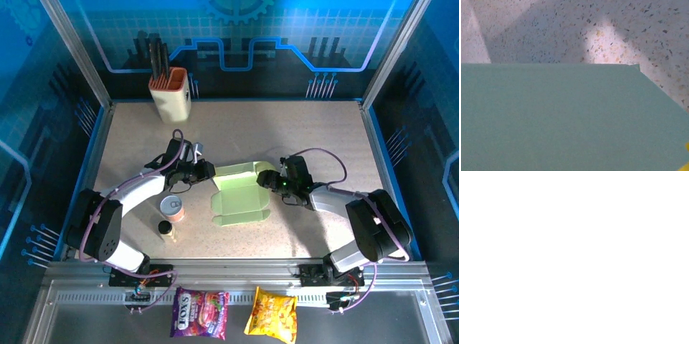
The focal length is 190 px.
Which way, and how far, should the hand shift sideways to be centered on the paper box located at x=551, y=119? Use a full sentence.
Relative to the jaws, the side-to-side position of the paper box located at x=551, y=119 is 0.014 m left.
